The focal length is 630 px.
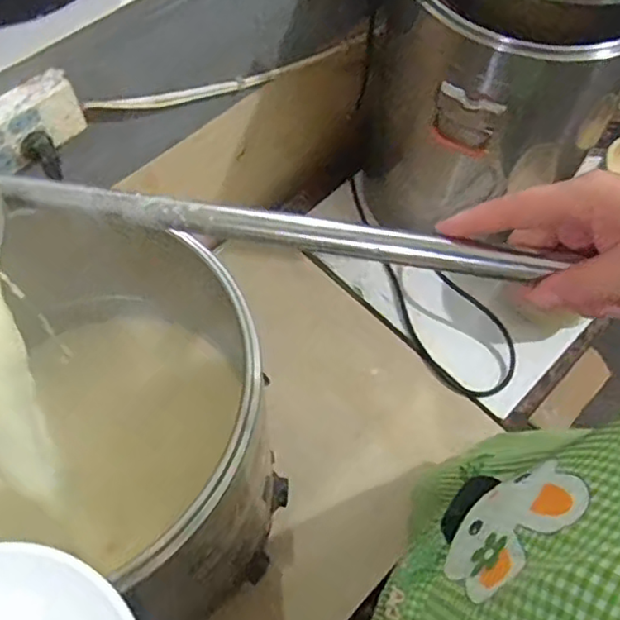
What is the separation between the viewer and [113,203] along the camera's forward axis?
409mm

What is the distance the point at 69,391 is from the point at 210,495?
0.970 ft

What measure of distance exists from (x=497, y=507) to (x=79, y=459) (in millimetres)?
529

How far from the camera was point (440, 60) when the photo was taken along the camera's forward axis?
827mm

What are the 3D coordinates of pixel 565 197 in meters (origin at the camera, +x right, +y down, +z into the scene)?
(0.134, -0.060, 0.325)

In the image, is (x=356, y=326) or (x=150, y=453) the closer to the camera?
(x=150, y=453)

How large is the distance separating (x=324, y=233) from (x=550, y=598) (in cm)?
22.6

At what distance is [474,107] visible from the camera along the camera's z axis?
0.840m

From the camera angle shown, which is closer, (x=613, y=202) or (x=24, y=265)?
(x=613, y=202)

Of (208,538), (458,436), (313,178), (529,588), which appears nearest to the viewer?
(529,588)

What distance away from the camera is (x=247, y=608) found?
34.03 inches

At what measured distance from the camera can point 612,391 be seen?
1212 mm

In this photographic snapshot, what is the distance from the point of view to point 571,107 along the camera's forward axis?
1073 mm

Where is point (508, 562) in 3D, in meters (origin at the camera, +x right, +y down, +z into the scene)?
(0.094, 0.118, 0.299)

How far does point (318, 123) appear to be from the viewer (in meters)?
1.180

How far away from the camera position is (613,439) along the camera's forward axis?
1.024 ft

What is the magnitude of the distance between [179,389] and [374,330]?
0.391 m

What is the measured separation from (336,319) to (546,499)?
0.755 m

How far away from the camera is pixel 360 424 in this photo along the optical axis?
3.512ft

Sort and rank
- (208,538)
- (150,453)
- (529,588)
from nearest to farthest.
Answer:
(529,588), (150,453), (208,538)

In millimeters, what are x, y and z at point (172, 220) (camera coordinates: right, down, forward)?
(-87, -58, 401)

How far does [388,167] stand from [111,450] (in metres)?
0.754

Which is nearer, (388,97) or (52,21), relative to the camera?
(52,21)
